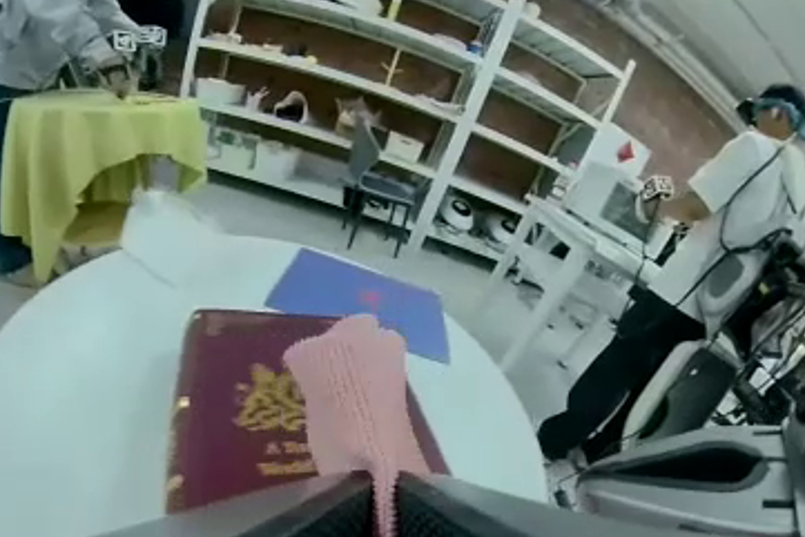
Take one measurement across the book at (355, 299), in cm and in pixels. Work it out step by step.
Physical size: about 20.7 cm
Edge pixels: (284, 276), (445, 328)
Apparent size = sqrt((445 - 284)^2 + (328 - 276)^2) = 169 px
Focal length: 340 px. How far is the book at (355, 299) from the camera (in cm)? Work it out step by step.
Depth = focal length * physical size / apparent size = 340 * 20.7 / 169 = 41.6 cm
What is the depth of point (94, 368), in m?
0.205
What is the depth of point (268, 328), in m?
0.245
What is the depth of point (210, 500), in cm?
13.6
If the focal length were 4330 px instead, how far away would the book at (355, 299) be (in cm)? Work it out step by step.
Depth = focal length * physical size / apparent size = 4330 * 20.7 / 169 = 530.4 cm
